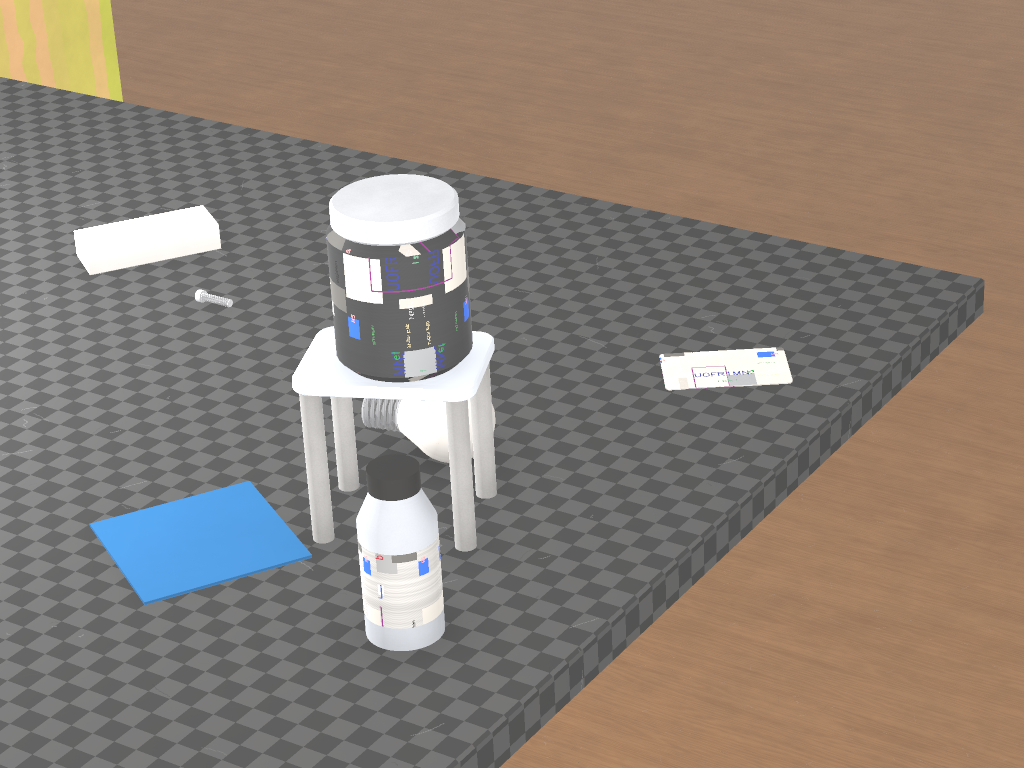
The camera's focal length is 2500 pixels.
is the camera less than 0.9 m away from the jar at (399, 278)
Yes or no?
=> no
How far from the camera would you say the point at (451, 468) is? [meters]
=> 1.49 m, roughly.
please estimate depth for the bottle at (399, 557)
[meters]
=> Somewhere near 1.39 m.
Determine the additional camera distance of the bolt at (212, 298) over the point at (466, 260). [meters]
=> The bolt at (212, 298) is 0.37 m farther back.
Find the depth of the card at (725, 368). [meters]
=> I'd say 1.71 m.
